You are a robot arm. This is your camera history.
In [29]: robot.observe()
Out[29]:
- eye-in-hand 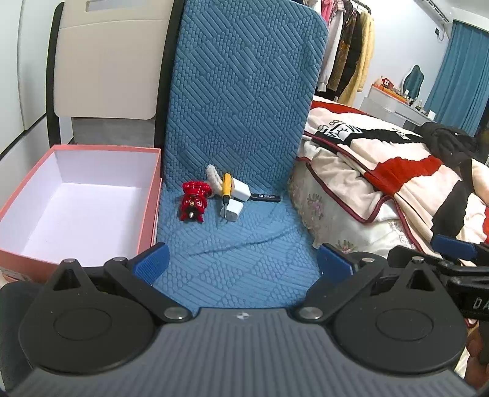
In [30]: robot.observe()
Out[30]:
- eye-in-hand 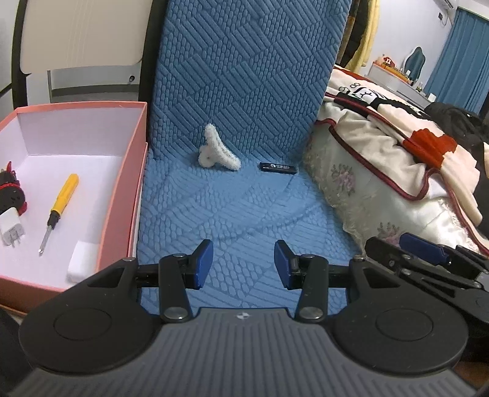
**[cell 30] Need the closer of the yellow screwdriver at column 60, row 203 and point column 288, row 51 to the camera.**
The yellow screwdriver at column 60, row 203 is the nearer one.

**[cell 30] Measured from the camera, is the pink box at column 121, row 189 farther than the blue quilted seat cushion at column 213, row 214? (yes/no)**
No

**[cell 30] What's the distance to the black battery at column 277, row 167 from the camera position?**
0.501 metres or so.

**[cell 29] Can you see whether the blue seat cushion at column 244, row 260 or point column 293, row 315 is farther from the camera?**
The blue seat cushion at column 244, row 260.

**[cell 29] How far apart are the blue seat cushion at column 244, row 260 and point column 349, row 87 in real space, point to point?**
Close to 1.609 metres.

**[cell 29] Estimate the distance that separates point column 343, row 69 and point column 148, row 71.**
approx 1.492 metres

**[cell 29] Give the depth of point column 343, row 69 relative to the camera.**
Looks like 1.401 metres.

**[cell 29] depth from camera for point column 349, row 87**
Somewhere near 1.490 metres.

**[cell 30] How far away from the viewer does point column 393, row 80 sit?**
Roughly 1.719 metres from the viewpoint.

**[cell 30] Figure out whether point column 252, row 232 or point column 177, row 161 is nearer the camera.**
It's point column 252, row 232.

